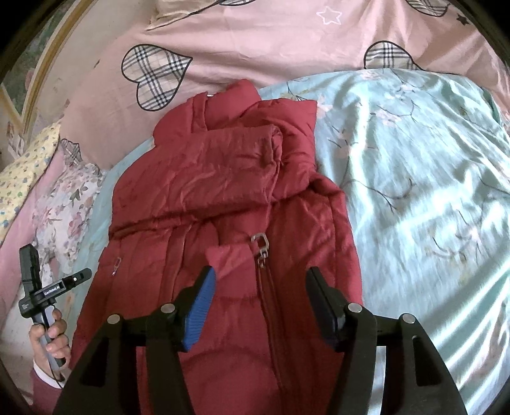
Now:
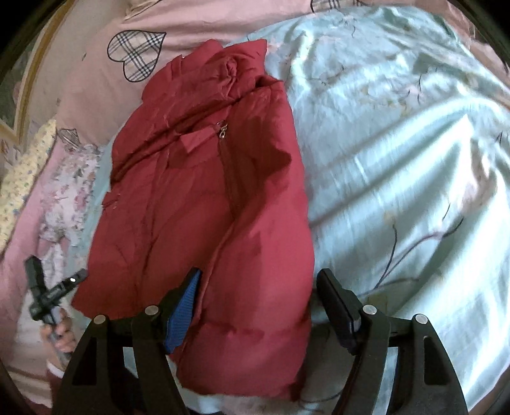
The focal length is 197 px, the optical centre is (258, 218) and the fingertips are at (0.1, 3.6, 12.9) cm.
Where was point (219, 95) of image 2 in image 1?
[261, 197]
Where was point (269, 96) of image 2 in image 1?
[333, 232]
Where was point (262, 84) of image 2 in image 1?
[317, 190]
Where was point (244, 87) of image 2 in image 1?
[293, 186]
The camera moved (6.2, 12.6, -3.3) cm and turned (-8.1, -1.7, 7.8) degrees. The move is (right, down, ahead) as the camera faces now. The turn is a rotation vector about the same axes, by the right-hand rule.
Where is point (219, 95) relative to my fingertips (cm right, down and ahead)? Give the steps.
Same point in image 1: (261, 197)
Lens distortion: too large to triangulate
Depth by eye ≈ 24.8 cm
Right of the camera ≈ -5.9 cm
Down from the camera ≈ -18.3 cm
From the fingertips = (right, down, depth) − fingertips = (-5.9, -18.3, 24.8) − (0.1, 3.6, 12.9) = (-6.0, -21.9, 11.9) cm
Between the fingers? no
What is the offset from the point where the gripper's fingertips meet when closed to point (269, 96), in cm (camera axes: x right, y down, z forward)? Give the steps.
Same point in image 1: (333, 232)
Lens distortion: too large to triangulate
Depth by eye ≈ 20.6 cm
Right of the camera ≈ 1.2 cm
Down from the camera ≈ -14.8 cm
From the fingertips = (right, down, depth) − fingertips = (1.2, -14.8, 20.6) − (0.1, 3.6, 12.9) = (1.1, -18.4, 7.7) cm
Between the fingers? no
